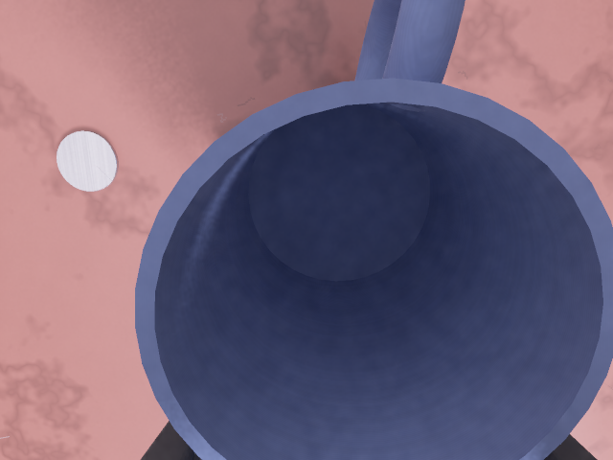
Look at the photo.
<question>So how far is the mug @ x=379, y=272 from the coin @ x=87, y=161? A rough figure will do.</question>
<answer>5 in</answer>
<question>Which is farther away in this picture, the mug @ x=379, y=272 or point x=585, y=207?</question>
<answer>the mug @ x=379, y=272</answer>
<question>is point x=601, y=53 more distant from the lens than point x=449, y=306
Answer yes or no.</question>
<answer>yes</answer>
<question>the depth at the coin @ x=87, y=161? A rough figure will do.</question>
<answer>7 in</answer>
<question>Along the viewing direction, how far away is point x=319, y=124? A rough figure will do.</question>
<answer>6 in</answer>
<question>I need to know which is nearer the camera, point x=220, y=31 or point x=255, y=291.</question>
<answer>point x=255, y=291</answer>
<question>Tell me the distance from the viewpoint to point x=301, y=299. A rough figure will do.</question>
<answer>6 in</answer>
